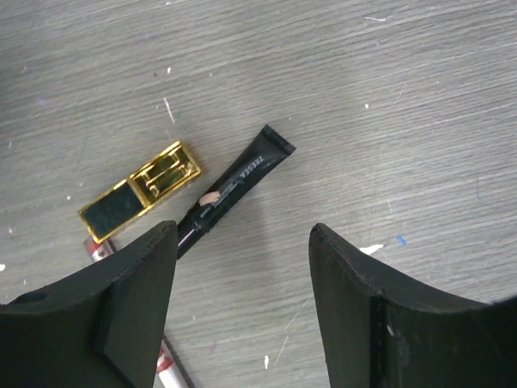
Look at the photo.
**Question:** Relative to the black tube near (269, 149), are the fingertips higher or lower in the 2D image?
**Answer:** Lower

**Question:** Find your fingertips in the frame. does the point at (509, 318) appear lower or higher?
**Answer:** Lower

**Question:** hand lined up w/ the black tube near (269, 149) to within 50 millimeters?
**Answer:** Yes

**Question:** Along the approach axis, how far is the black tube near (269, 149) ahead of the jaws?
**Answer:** 0.075 meters

